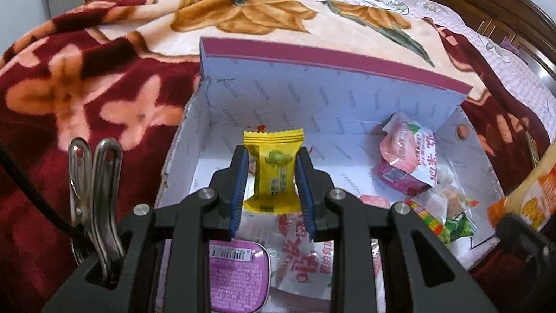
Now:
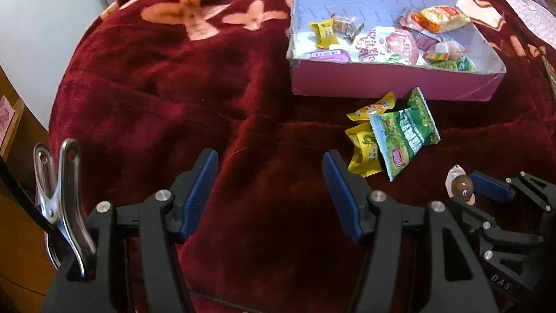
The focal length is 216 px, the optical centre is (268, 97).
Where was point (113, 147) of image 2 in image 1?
out of view
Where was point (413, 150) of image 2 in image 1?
out of view
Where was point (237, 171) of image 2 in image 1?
out of view
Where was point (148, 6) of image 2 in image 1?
[15, 83]
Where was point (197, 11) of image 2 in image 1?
[76, 87]
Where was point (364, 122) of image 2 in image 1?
out of view
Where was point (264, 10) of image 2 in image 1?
[158, 101]
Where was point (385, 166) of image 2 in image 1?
out of view
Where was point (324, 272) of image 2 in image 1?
out of view
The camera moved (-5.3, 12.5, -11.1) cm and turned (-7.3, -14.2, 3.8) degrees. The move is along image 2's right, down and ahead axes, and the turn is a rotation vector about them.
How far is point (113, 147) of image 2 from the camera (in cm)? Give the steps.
In image 1: out of view, so can't triangulate
Estimated depth ≈ 16.4 cm
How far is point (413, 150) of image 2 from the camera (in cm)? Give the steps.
In image 1: out of view, so can't triangulate
Estimated depth ≈ 14.8 cm
